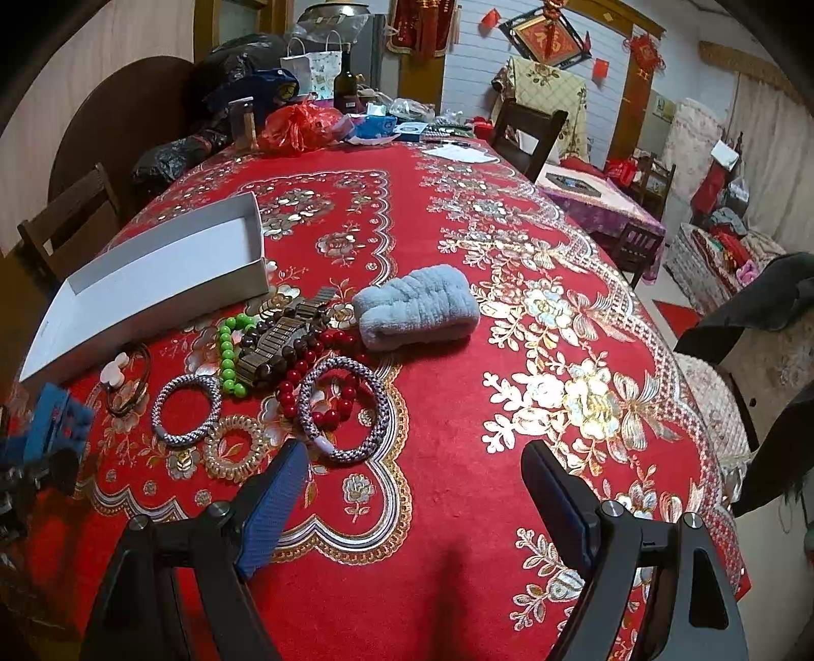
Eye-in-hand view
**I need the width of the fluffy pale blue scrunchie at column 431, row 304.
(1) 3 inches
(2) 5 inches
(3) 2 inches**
(3) 2 inches

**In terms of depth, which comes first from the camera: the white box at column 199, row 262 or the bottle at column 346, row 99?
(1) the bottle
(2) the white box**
(2) the white box

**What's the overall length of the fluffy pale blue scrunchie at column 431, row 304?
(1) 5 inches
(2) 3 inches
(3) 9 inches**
(2) 3 inches

